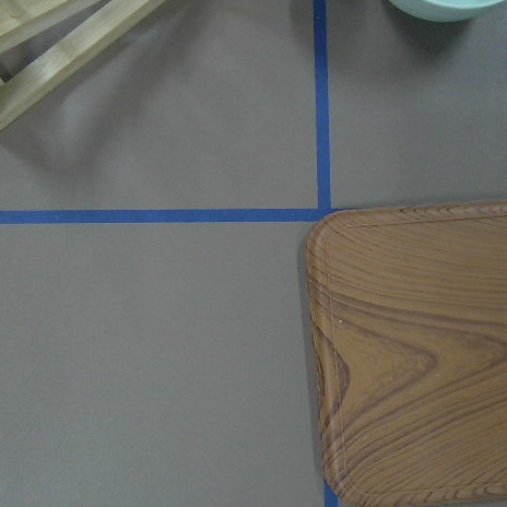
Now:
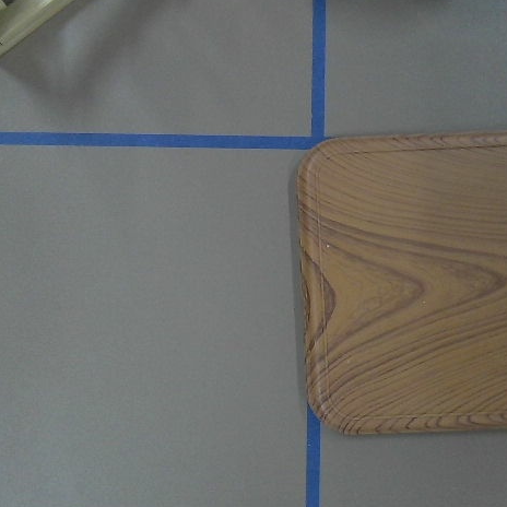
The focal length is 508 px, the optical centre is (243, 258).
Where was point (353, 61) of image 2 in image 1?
[357, 132]
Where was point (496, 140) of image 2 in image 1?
[501, 210]
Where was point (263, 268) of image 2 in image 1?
[275, 343]
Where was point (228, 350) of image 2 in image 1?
[243, 428]
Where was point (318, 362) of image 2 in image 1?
[334, 439]
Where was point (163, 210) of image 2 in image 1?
[171, 287]
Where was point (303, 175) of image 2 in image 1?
[312, 249]
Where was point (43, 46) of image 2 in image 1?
[42, 121]
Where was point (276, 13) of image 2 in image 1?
[279, 85]
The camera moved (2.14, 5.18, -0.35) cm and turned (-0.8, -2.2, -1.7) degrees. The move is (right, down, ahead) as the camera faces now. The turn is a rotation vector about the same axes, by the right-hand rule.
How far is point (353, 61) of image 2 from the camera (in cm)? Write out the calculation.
Same point in image 1: (357, 132)
Lens distortion: small
Corrected for the turn = (357, 132) rotated by (0.8, 2.2, 1.7) degrees = (382, 127)
Parallax in y = 127 − 61 = 66 px
Pixels from centre = 127 − 258 = -131 px
Depth = (focal length × move down − pixels from centre × move ahead) ÷ parallax = (508 × 5.18 − (-131) × (-0.35)) ÷ 66 = (2631.44 − 45.85) ÷ 66 = 2585.59 ÷ 66 = 39.2 cm
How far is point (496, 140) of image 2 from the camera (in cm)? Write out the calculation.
Same point in image 1: (501, 210)
Lens distortion: small
Corrected for the turn = (501, 210) rotated by (0.8, 2.2, 1.7) degrees = (528, 210)
Parallax in y = 210 − 140 = 70 px
Pixels from centre = 210 − 258 = -48 px
Depth = (focal length × move down − pixels from centre × move ahead) ÷ parallax = (508 × 5.18 − (-48) × (-0.35)) ÷ 70 = (2631.44 − 16.8) ÷ 70 = 2614.64 ÷ 70 = 37.4 cm
